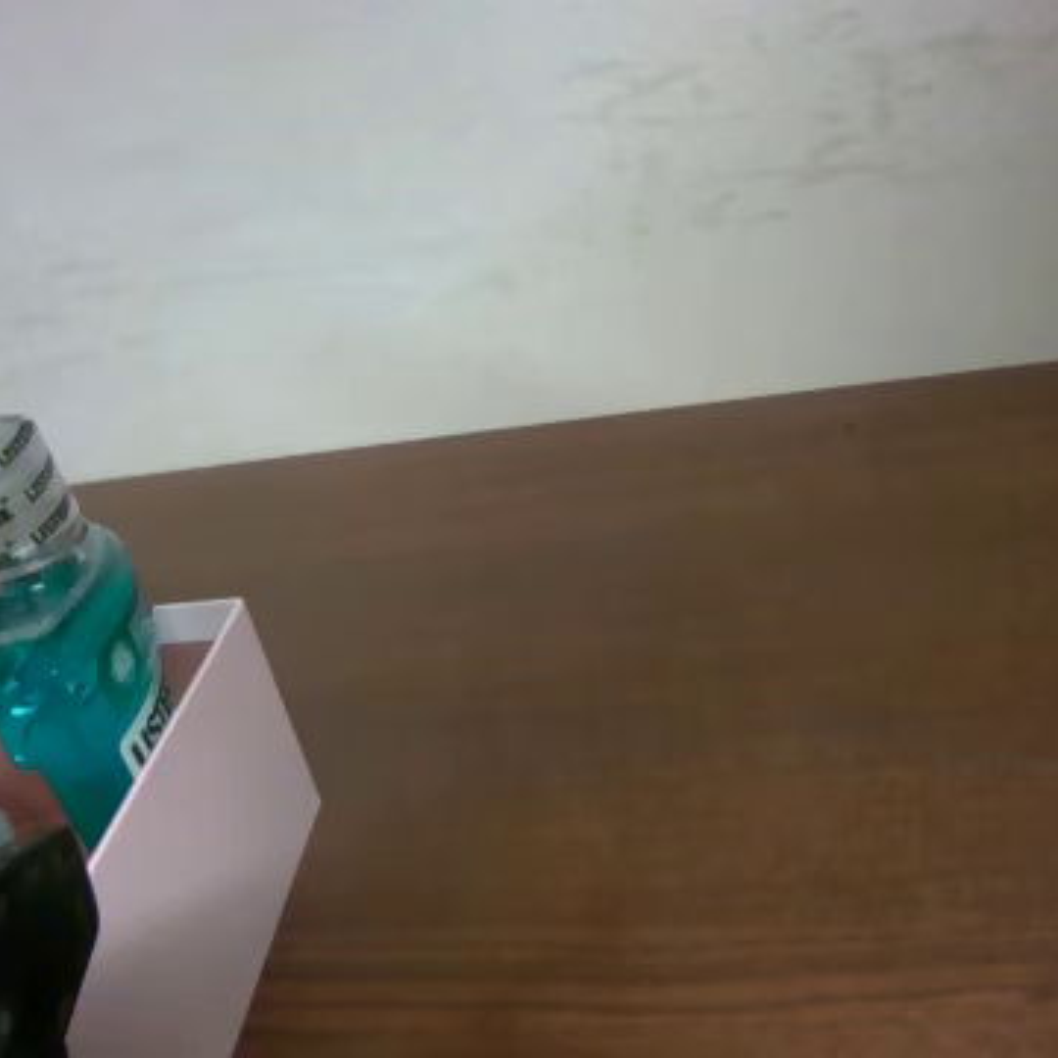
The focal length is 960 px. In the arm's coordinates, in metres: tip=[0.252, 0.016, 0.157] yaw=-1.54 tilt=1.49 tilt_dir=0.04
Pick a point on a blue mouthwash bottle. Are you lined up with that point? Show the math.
Blue mouthwash bottle: pixel (69, 689)
Going straight down, the gripper lands: below the image
Gap right in the image ≈ -0.126 m
Gap up in the image ≈ 0.116 m
Image right, in the arm's axes = (cos(yaw), sin(yaw)) = (cos(-1.54), sin(-1.54)) = (0.031, -1.000)
Image up, in the arm's axes = (-sin(yaw), cos(yaw)) = (1.000, 0.031)
Move = gap right × image right + gap up × image up = -0.126 × (0.031, -1.000) + 0.116 × (1.000, 0.031) = (0.112, 0.130) m
New position = tip + move = (0.252, 0.016) + (0.112, 0.130) = (0.364, 0.146) m
Distance to move = √(0.112² + 0.130²) = 0.172 m
Lined up (within 0.02 m)? 0.172 ≥ 0.02, so no
